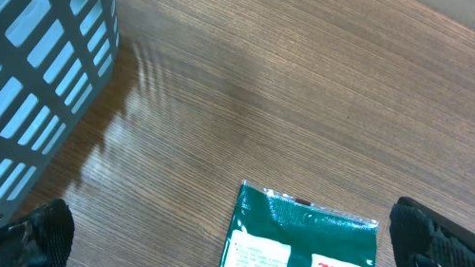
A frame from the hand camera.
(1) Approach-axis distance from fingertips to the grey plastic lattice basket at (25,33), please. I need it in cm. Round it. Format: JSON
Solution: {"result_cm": 7}
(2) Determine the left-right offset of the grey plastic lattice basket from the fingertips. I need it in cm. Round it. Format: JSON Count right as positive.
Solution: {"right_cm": -10}
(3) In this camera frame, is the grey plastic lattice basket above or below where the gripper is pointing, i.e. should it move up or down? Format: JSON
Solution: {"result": "up"}
